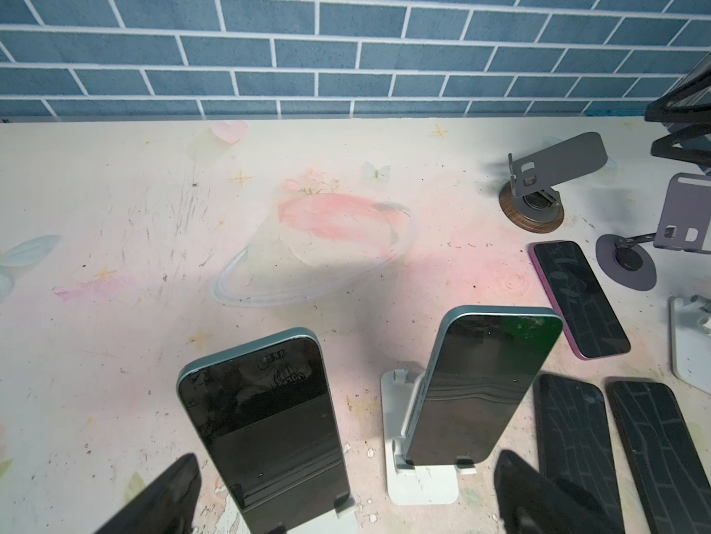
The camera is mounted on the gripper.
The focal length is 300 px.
**Depth check: is the spot at x=349, y=351 in front of the teal phone at x=262, y=429 from the camera's point of view? True or false?**
false

**Which one's further back, the spot at x=352, y=448 or the spot at x=54, y=283?**
the spot at x=54, y=283

**The spot at x=467, y=252 — depth? A rough figure will do.**
0.41 m

**What's farther from the viewpoint: the spot at x=179, y=419 or the spot at x=221, y=280?**
the spot at x=221, y=280

**The teal phone at x=262, y=429 and the spot at x=349, y=351: distance? A rough figure will do.**
0.17 m

**0.42 m — is the spot at x=117, y=414 closer than that to the camera? True or false?**
true

**Measure the straight-line distance from the spot at x=352, y=448 to the spot at x=179, y=419. A rough figure will do.**
0.17 m

